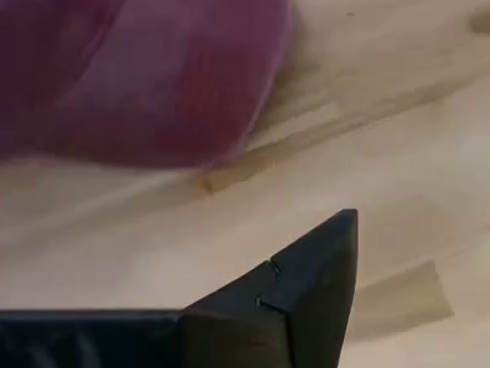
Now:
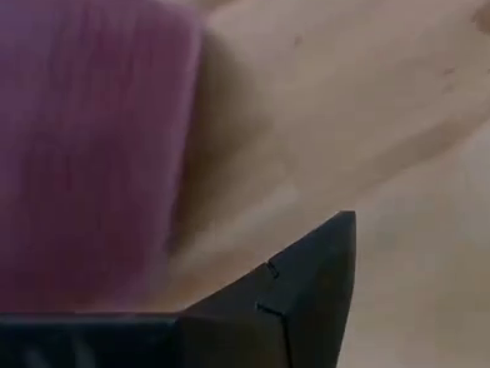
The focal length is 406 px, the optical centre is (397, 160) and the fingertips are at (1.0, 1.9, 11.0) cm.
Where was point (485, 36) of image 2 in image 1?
[472, 35]
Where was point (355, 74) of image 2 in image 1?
[385, 43]
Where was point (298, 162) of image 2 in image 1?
[341, 91]
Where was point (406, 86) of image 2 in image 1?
[417, 57]
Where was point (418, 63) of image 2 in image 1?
[426, 43]
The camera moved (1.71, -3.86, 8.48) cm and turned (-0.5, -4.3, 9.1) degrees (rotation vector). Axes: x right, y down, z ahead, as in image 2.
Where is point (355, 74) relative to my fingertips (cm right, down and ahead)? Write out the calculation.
Match in image 1: (385, 43)
Lens distortion: small
Without the rotation = (385, 43) rotated by (0.5, 4.3, -9.1) degrees = (397, 40)
Disparity in x = 397 - 355 = 42 px
Pixels from centre = 397 - 397 = 0 px
Depth = (focal length * move right - pixels from centre * move ahead) / disparity = (406 * 1.71 - 0 * 8.48) / 42 = (694.26 - 0) / 42 = 694.26 / 42 = 16.5 cm
Right of the camera = (x - centre x) * depth / focal length = (355 - 397) * 16.5 / 406 = -1.7 cm
Down from the camera = (y - centre y) * depth / focal length = (74 - 160) * 16.5 / 406 = -3.5 cm
From the fingertips = (right, down, depth) - fingertips = (-1.7, -3.5, 16.5) - (1.0, 1.9, 11.0) = (-2.7, -5.4, 5.5) cm
Is that point where the fingertips would close? no
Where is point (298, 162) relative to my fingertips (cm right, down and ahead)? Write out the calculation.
Match in image 1: (341, 91)
Lens distortion: small
Without the rotation = (341, 91) rotated by (0.5, 4.3, -9.1) degrees = (361, 95)
Disparity in y = 95 - 162 = -67 px
Pixels from centre = 95 - 160 = -65 px
Depth = (focal length * move down - pixels from centre * move ahead) / disparity = (406 * (-3.86) - (-65) * 8.48) / (-67) = (-1567.16 - (-551.2)) / (-67) = -1015.96 / (-67) = 15.2 cm
Right of the camera = (x - centre x) * depth / focal length = (298 - 397) * 15.2 / 406 = -3.7 cm
Down from the camera = (y - centre y) * depth / focal length = (162 - 160) * 15.2 / 406 = 0.1 cm
From the fingertips = (right, down, depth) - fingertips = (-3.7, 0.1, 15.2) - (1.0, 1.9, 11.0) = (-4.7, -1.8, 4.2) cm
Is that point where the fingertips would close? no
